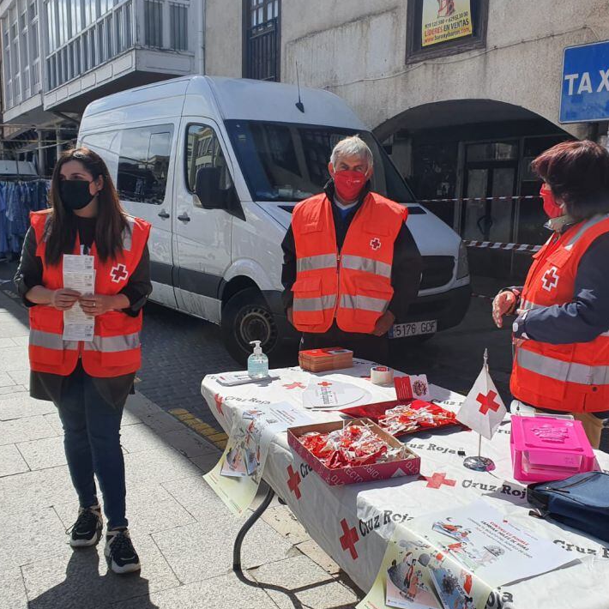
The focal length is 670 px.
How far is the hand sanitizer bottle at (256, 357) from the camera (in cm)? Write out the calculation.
Endpoints: (257, 340), (257, 379)
Actual span ~ 19.0 cm
Apparent span = 379 - 340 = 39 px
Depth = focal length * actual span / apparent span = 670 * 19.0 / 39 = 326.4 cm
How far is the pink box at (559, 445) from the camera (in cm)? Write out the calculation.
Endpoints: (510, 449), (593, 450)
Actual span ~ 25.8 cm
Apparent span = sqrt((593 - 510)**2 + (450 - 449)**2) = 83 px
Depth = focal length * actual span / apparent span = 670 * 25.8 / 83 = 208.3 cm
